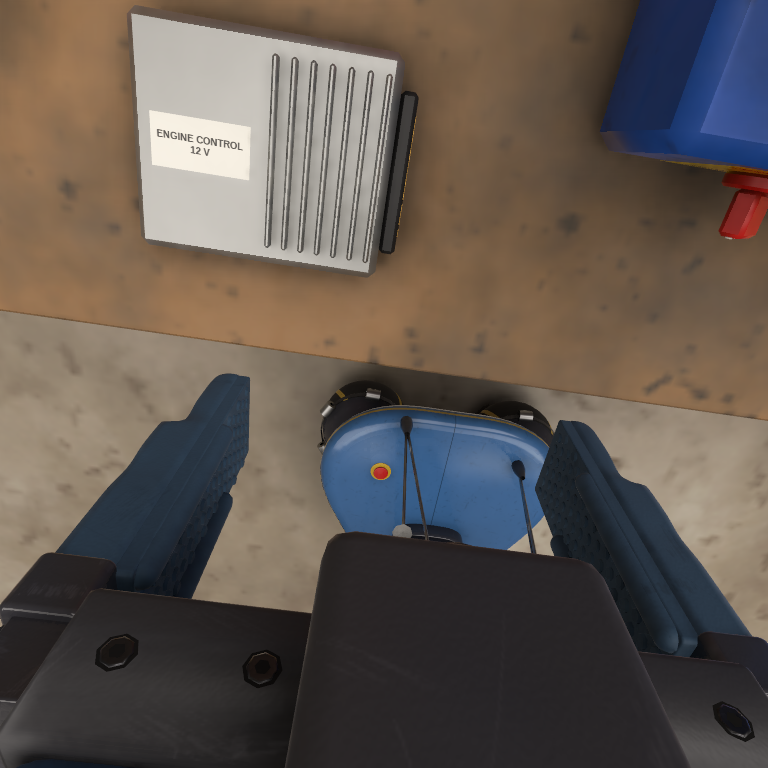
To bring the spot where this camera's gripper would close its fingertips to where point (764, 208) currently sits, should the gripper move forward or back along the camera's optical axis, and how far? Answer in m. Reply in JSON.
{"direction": "forward", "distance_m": 0.087}

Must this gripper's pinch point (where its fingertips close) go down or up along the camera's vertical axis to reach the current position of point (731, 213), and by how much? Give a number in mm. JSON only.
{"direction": "up", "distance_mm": 98}

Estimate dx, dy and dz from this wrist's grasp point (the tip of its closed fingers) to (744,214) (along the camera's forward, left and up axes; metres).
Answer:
(0.076, -0.165, 0.096)

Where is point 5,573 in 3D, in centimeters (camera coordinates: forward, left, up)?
(168.3, 128.9, -64.5)

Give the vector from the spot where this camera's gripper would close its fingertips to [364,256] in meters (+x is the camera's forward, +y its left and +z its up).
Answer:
(0.113, 0.016, 0.086)

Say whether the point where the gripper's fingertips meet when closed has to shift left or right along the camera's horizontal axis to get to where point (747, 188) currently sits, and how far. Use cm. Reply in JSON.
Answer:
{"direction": "right", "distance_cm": 16.5}

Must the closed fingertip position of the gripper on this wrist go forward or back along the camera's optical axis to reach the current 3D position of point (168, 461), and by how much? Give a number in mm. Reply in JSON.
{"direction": "back", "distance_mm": 50}

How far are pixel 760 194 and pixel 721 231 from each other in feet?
0.068

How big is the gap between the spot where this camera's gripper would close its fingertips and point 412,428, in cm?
91.5

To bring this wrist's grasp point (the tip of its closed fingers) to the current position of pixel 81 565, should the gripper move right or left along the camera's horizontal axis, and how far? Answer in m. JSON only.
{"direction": "left", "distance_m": 0.054}

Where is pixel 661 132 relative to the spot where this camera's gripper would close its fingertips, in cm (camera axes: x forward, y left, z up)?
(4.8, -11.0, 12.1)

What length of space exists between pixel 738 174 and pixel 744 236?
29mm

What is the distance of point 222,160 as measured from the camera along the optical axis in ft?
0.834

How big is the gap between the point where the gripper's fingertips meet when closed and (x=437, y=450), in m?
0.976

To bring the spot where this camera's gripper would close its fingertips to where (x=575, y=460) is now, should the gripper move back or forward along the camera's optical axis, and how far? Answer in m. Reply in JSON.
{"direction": "back", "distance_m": 0.020}

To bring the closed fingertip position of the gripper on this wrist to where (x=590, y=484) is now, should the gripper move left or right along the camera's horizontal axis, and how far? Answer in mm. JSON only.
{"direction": "right", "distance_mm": 47}

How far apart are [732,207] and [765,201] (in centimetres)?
1.9

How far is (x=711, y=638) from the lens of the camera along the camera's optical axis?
85mm

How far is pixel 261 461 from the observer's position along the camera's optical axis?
1465mm

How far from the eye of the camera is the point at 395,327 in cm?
32.3
